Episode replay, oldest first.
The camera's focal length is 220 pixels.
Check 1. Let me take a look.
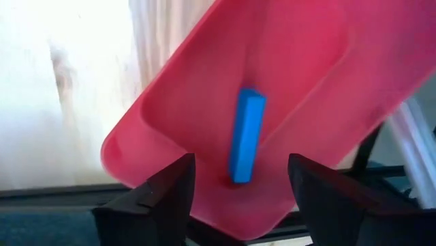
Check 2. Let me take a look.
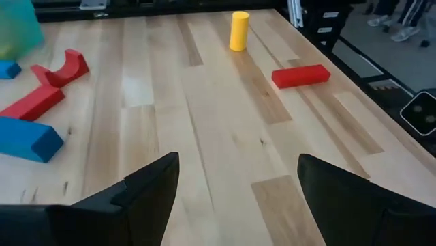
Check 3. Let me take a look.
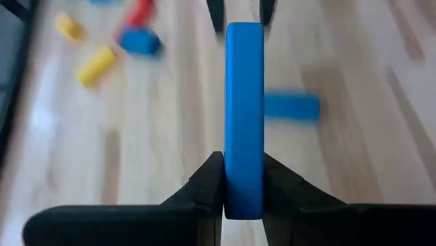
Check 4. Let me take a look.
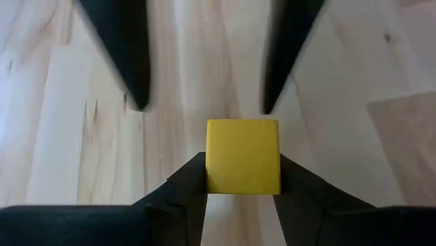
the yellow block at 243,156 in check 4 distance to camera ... 9 cm
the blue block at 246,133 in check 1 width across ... 2 cm
